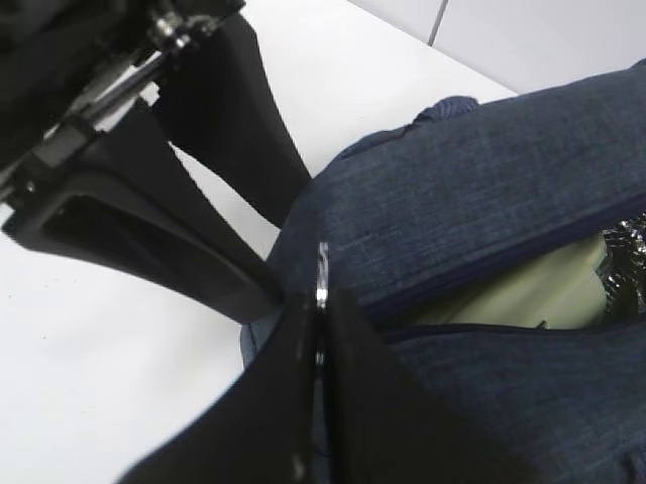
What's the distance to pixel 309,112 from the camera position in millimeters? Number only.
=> 467
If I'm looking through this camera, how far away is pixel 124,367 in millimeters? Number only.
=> 296
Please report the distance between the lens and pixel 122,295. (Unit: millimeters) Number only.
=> 327
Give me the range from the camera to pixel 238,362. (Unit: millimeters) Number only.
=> 304
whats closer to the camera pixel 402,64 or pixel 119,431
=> pixel 119,431
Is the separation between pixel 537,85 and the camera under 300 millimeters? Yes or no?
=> no
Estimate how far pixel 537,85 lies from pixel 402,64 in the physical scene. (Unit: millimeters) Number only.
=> 143
